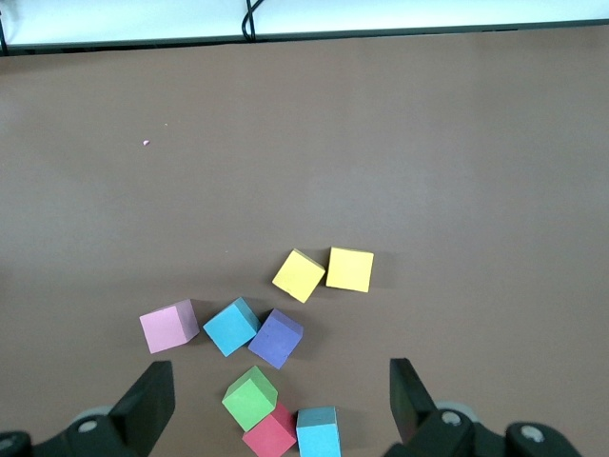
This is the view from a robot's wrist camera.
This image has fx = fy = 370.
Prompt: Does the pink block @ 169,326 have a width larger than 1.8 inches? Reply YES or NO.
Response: YES.

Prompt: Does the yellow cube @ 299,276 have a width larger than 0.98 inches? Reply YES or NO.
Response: YES.

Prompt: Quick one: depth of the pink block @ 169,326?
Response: 21.8 inches.

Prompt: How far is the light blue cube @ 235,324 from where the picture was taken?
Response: 22.0 inches.

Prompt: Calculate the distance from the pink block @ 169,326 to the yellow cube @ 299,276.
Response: 8.2 inches.

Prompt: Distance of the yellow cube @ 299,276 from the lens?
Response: 21.8 inches.

